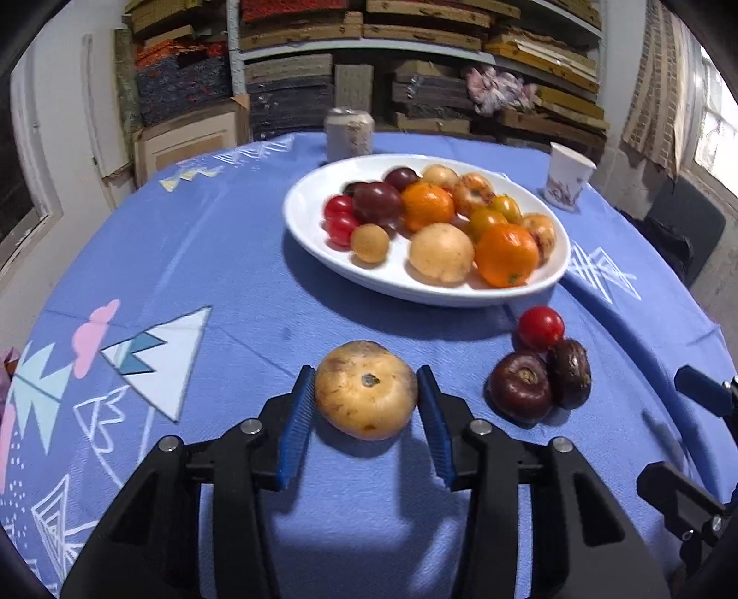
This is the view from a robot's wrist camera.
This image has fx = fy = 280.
Prompt: Report the depth value at the red cherry tomato at (541,328).
Response: 0.145 m.

Prompt: Depth-wise, which is further back, the drink can at (349,133) or the tan round fruit at (367,389)?
Response: The drink can.

Prompt: Work out how much farther the paper cup at (566,177) lies from the camera than the white oval plate at (309,221) does.
Response: 0.060 m.

Prompt: As seen in the photo, which lies farther from the camera: the spot at pixel (386,81) or the spot at pixel (575,280)?
Response: The spot at pixel (386,81).

